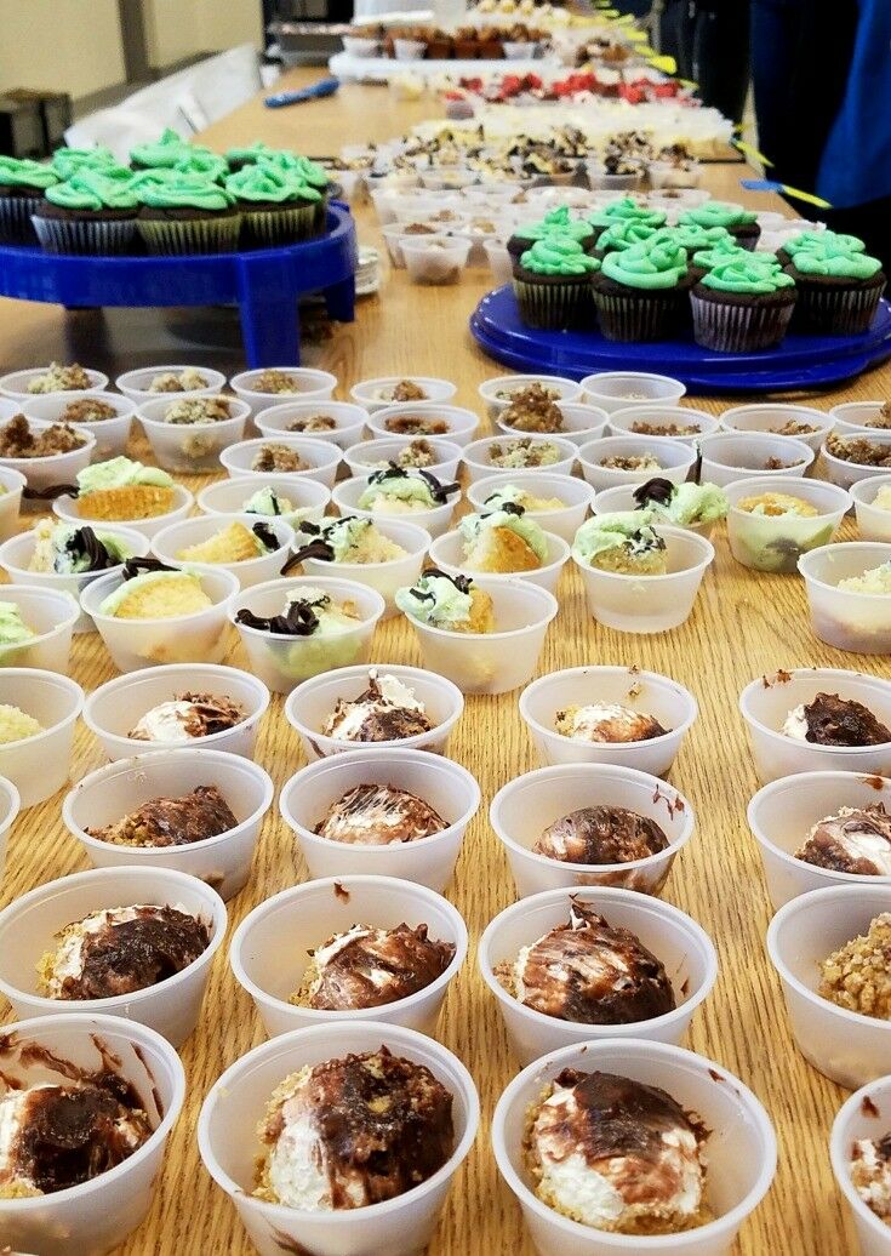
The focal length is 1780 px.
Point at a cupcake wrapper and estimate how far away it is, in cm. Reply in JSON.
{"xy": [738, 325], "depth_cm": 119.3}
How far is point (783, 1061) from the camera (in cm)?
73.5
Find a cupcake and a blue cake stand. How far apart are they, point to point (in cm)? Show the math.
Cupcake: at (89, 212), depth ≈ 117.9 cm
Blue cake stand: at (678, 352), depth ≈ 121.2 cm
Difference in the image plane ≈ 40.4 cm
Depth difference = 121.2 − 117.9 = 3.3 cm
Total distance = √(difference in the image plane² + depth difference²) = √(40.4² + 3.3²) = 40.5 cm
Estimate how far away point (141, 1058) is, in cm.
71.5
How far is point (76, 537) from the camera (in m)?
0.97
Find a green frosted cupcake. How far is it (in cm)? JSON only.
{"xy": [187, 216], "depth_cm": 118.5}
